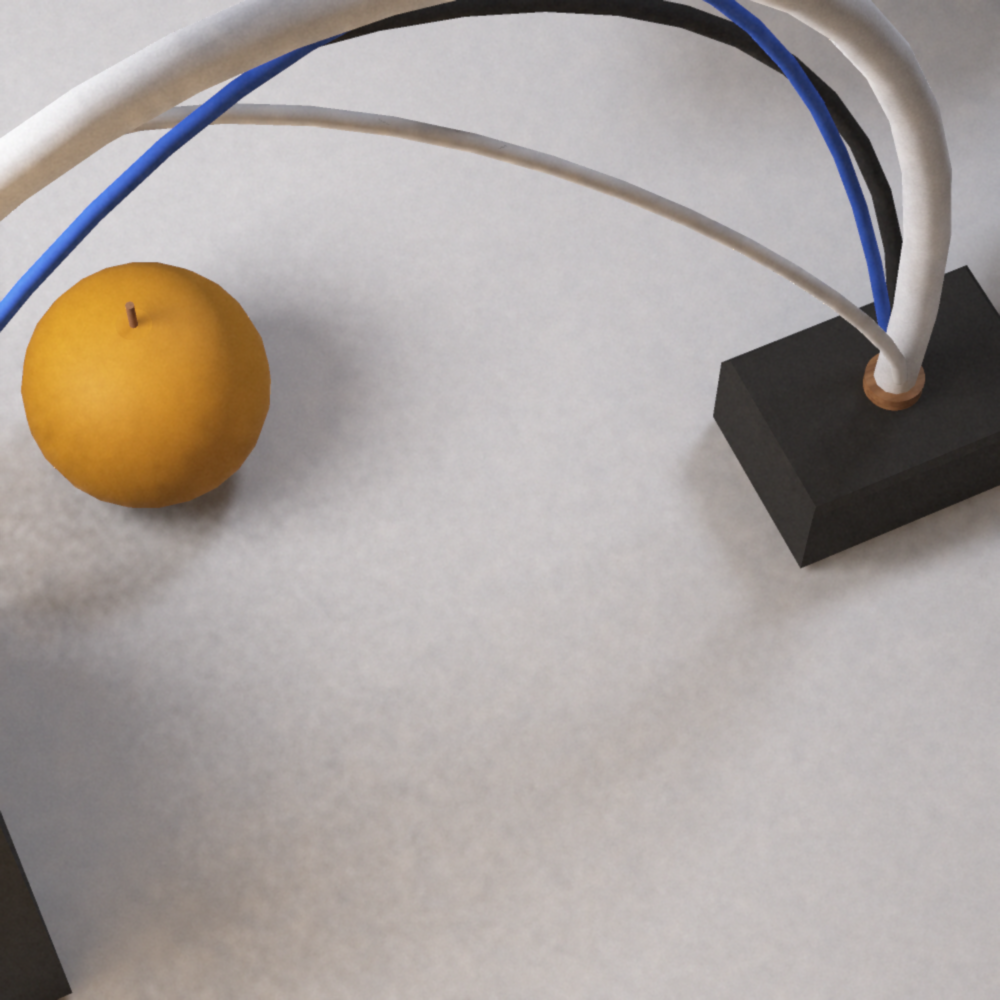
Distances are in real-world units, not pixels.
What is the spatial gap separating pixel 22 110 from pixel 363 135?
0.11 m

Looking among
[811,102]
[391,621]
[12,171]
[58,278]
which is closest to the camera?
[12,171]

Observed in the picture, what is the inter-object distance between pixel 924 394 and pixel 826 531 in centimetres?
5.1

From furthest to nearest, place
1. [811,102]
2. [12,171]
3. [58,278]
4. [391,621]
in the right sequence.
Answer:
[58,278]
[391,621]
[811,102]
[12,171]

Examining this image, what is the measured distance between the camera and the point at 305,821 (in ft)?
2.47

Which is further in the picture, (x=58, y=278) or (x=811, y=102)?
(x=58, y=278)

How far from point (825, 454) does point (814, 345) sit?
38mm

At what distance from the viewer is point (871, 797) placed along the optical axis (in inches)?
29.87

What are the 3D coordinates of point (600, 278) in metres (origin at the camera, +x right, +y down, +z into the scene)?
(0.032, -0.071, 0.843)

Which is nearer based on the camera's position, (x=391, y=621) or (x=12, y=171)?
(x=12, y=171)

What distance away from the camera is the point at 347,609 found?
0.79 metres

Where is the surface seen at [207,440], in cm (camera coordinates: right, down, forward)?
(-8.4, -1.7, 75.8)

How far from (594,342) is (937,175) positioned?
0.590 feet

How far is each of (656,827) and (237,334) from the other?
7.37 inches

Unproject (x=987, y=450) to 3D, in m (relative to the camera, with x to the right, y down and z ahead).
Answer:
(0.144, -0.015, 0.778)

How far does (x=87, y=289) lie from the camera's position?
30.14 inches

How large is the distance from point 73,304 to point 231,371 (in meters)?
0.05

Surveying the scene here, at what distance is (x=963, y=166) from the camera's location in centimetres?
86.5

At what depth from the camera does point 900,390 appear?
2.539 ft

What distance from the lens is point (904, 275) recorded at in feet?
2.38

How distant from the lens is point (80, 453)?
75.7cm

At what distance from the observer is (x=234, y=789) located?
2.488 ft
